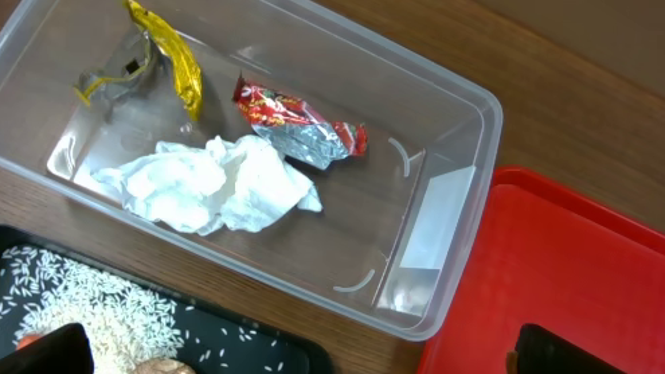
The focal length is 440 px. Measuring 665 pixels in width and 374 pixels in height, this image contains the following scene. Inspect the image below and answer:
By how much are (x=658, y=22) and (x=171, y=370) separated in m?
0.51

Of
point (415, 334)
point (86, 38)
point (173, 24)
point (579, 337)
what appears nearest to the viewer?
point (415, 334)

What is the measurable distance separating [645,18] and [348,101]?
0.29 metres

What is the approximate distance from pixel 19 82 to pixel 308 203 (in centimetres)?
21.7

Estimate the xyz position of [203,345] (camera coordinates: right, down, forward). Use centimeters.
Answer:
(-9.9, 12.1, 32.5)

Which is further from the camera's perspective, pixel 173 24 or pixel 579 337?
pixel 579 337

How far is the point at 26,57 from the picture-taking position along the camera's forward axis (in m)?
0.27

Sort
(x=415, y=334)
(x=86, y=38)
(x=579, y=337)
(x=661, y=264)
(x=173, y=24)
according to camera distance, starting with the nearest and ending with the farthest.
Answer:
(x=415, y=334) → (x=86, y=38) → (x=173, y=24) → (x=579, y=337) → (x=661, y=264)

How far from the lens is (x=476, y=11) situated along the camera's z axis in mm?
459

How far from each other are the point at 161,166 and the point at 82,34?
112 mm

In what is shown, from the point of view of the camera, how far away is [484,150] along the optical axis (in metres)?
0.31

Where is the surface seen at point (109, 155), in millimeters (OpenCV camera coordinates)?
(-179, -25, 339)

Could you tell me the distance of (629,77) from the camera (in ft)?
1.60

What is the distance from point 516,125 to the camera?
441 millimetres

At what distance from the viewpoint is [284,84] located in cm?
38.6

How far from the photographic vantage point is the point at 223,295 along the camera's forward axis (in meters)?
0.34

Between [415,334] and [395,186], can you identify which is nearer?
[415,334]

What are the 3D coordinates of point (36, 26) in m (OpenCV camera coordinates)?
(-0.189, -0.103, 0.266)

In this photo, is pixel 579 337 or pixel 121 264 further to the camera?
pixel 579 337

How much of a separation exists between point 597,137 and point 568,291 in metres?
0.16

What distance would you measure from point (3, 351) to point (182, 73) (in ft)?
0.78

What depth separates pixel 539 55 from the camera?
467mm

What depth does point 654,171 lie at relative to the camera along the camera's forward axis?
47.1 centimetres
